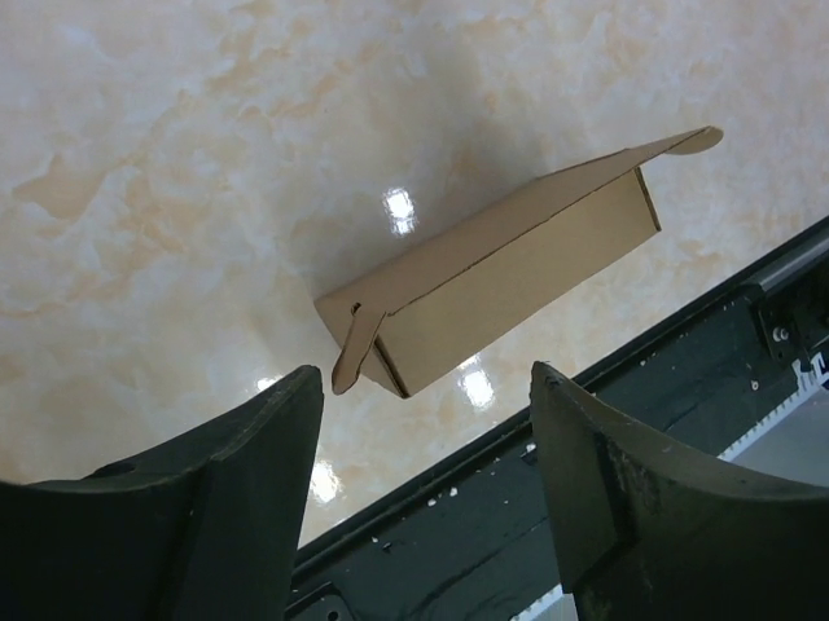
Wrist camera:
| fingers to the box located at x=409, y=320 forward along the tool axis (inches) | 2.5 |
